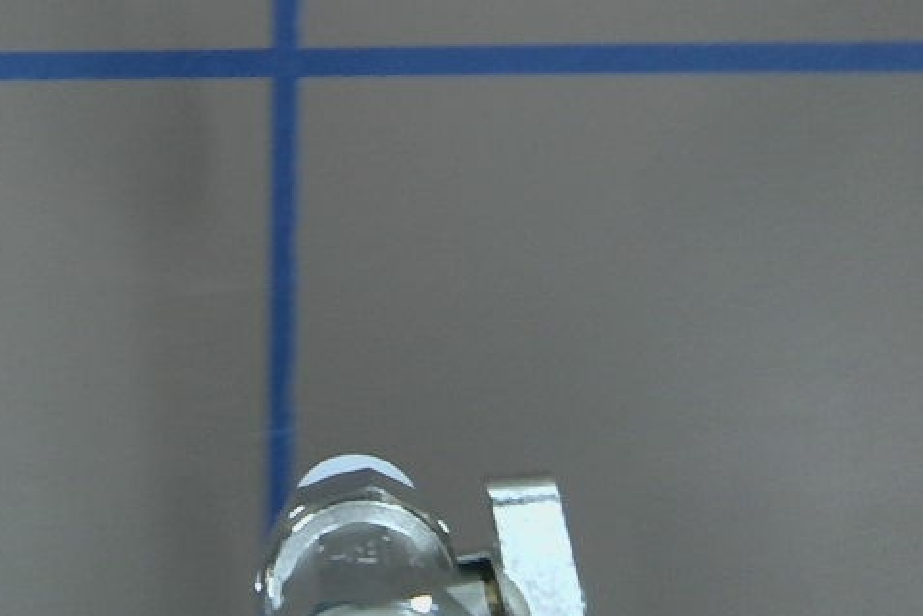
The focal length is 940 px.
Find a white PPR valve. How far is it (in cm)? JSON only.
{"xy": [371, 611], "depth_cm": 16.6}
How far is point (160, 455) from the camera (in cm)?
36.1
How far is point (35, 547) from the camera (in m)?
0.370
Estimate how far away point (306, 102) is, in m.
0.342
